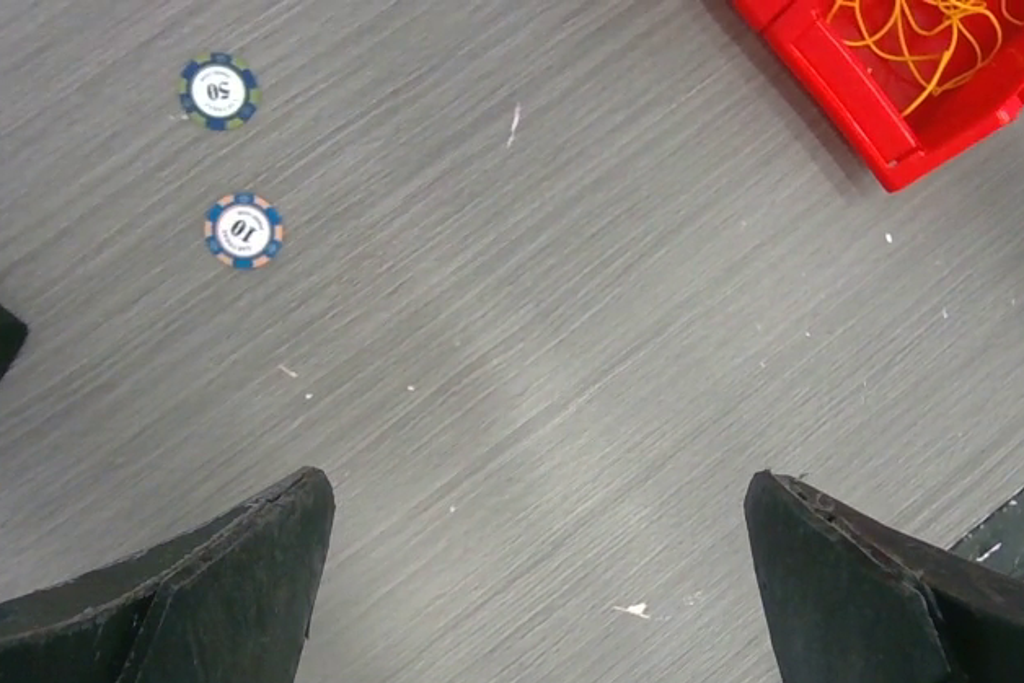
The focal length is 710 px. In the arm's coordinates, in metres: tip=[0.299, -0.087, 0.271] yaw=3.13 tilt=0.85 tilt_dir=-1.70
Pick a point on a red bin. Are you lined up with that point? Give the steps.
Red bin: at (863, 90)
Spot straight below the gripper: (492, 411)
Error right in the image ≈ 0.200 m
Error up in the image ≈ 0.178 m
Image right, in the arm's axes = (cos(yaw), sin(yaw)) = (cos(3.13), sin(3.13)) = (-1.000, 0.012)
Image up, in the arm's axes = (-sin(yaw), cos(yaw)) = (-0.012, -1.000)
Move = error right · image right + error up · image up = 0.200 · (-1.000, 0.012) + 0.178 · (-0.012, -1.000) = (-0.202, -0.176) m
Goal = tip + move = (0.299, -0.087) + (-0.202, -0.176) = (0.097, -0.263) m
Distance to move = √((-0.202)² + (-0.176)²) = 0.268 m
Lined up (within 0.02 m)? 0.268 ≥ 0.02, so no
